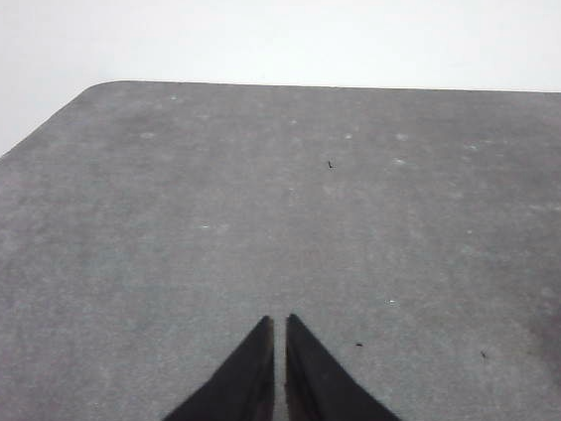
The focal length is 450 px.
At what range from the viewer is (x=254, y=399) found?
0.085 metres

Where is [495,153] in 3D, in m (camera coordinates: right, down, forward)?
(0.247, -0.065, 0.520)

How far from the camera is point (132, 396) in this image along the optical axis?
0.773 feet

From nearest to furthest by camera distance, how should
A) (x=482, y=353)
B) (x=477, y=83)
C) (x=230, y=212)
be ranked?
(x=482, y=353), (x=230, y=212), (x=477, y=83)

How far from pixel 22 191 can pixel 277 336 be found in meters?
0.290

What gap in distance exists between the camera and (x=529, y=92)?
0.724 m

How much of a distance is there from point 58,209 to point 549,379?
0.384m

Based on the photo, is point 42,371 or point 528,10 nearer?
point 42,371

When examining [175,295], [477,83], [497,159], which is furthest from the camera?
[477,83]

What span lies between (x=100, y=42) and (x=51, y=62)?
8.6 cm

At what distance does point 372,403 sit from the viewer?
3.10 inches

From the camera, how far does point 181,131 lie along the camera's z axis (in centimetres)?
55.0

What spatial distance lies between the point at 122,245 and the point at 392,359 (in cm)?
21.5

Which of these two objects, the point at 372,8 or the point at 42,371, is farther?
the point at 372,8

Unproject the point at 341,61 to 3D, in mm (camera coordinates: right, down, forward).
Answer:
(93, -230, 702)

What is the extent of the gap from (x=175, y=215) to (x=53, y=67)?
46.3 cm

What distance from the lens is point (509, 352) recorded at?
269 mm

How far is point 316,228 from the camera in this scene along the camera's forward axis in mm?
378

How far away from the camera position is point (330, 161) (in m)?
0.491

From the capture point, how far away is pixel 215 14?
26.19 inches

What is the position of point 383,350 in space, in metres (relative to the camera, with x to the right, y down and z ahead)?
(0.061, 0.084, 0.267)

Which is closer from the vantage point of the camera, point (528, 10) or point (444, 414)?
point (444, 414)

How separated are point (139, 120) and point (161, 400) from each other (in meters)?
0.420
